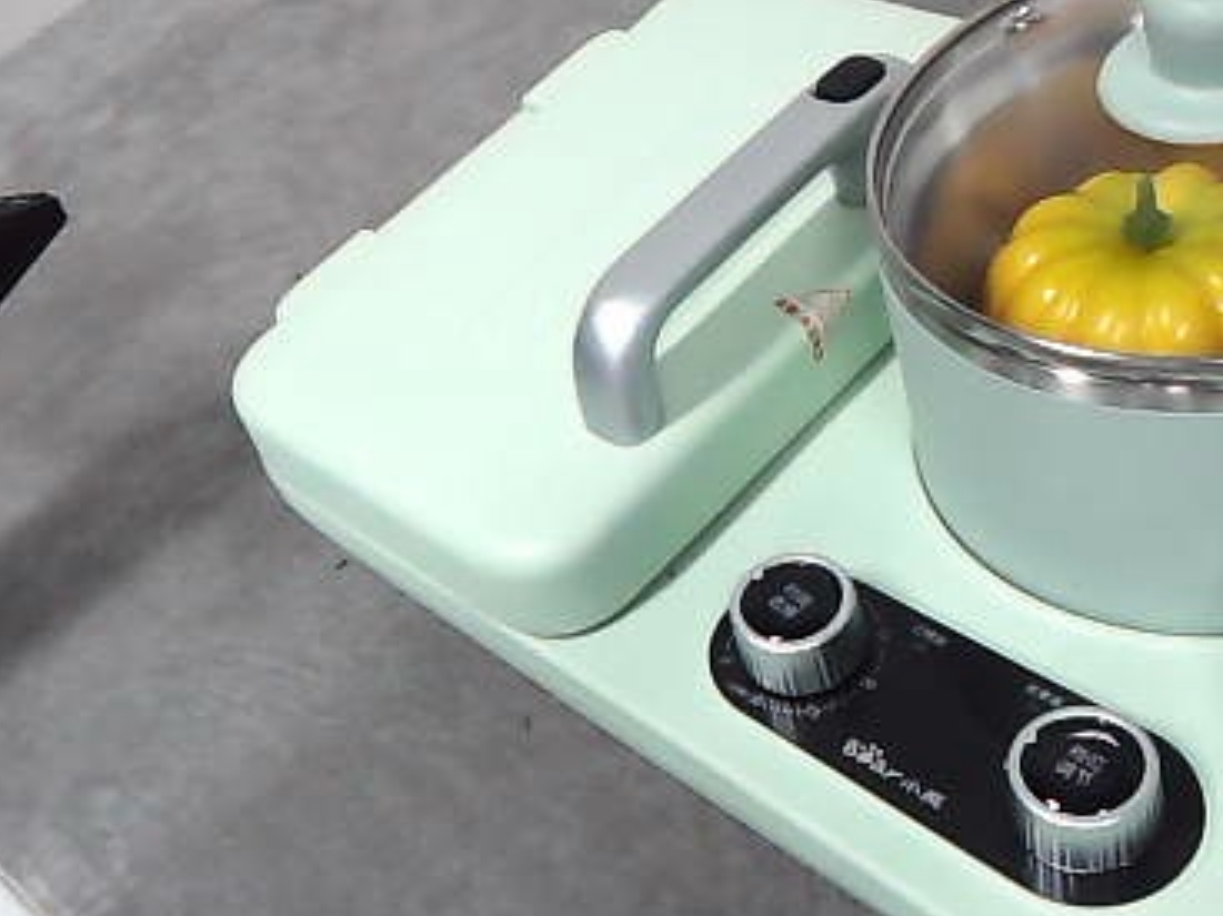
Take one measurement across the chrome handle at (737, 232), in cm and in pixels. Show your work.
Real size ≈ 13.3 cm
Edge pixels: (581, 409), (890, 59)
Apparent size = √((890 - 581)² + (409 - 59)²) = 467 px
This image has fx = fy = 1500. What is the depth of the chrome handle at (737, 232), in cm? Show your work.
Depth = focal length · real size / apparent size = 1500 · 13.3 / 467 = 42.7 cm
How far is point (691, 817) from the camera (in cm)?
43.9
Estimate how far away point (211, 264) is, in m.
0.680
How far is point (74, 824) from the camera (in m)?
0.499
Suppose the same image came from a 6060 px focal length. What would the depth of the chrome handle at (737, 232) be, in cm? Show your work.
Depth = focal length · real size / apparent size = 6060 · 13.3 / 467 = 172.6 cm
